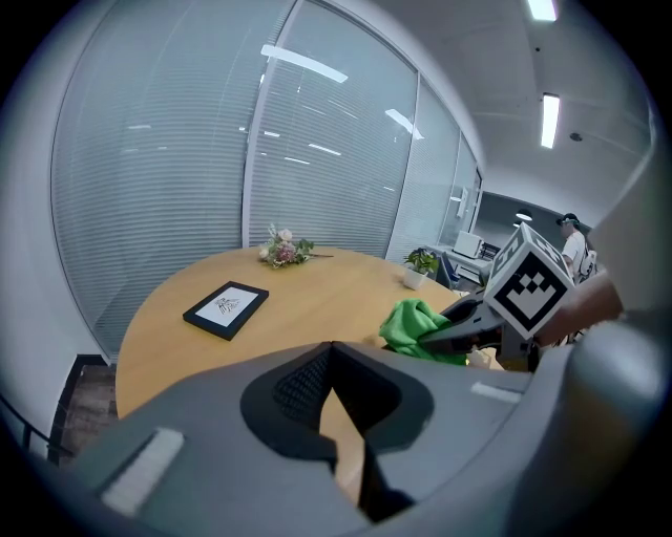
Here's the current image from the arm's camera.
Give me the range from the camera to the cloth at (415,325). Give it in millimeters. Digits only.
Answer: 199
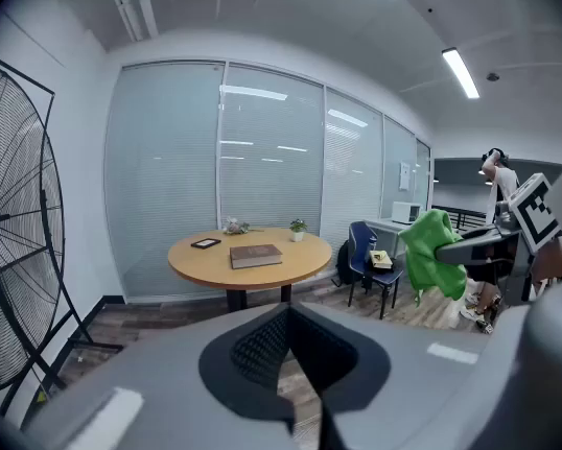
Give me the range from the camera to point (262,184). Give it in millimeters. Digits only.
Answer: 1480
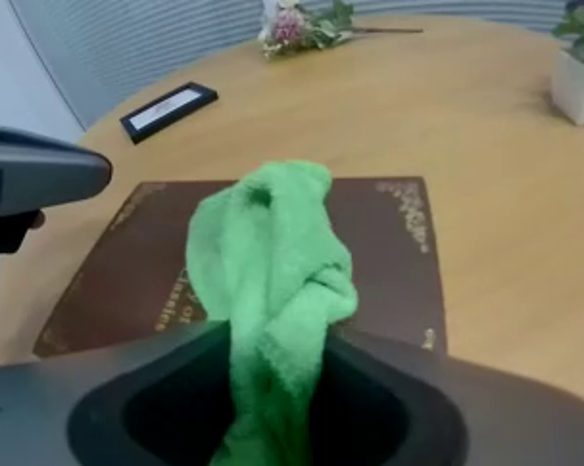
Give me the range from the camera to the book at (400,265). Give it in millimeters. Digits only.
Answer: 139
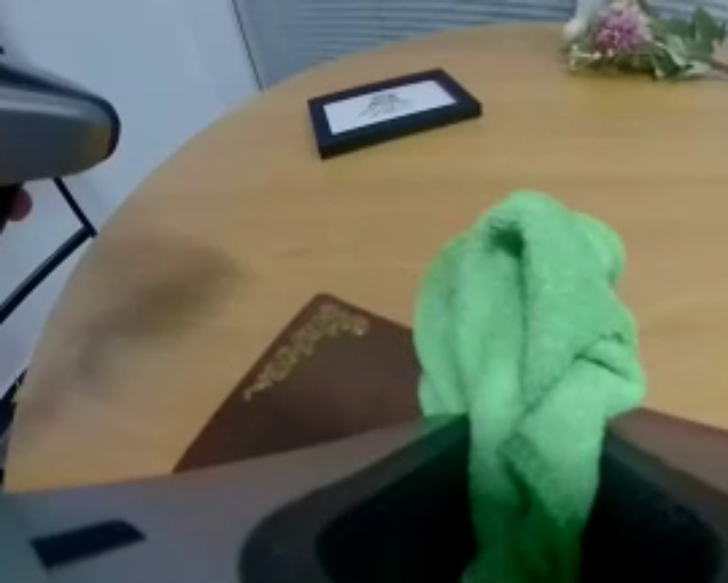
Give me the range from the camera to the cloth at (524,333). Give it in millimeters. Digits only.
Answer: 94
